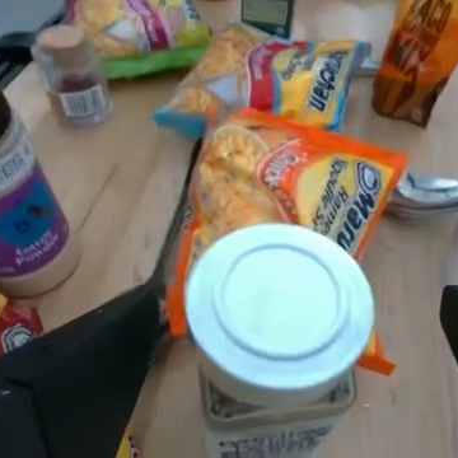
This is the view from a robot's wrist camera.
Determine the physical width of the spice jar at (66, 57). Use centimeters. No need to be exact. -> around 4 cm
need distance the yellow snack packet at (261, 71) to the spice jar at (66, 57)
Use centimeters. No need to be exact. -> around 12 cm
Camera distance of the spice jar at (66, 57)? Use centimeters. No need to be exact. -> around 26 cm
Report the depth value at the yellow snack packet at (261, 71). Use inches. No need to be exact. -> around 10 in
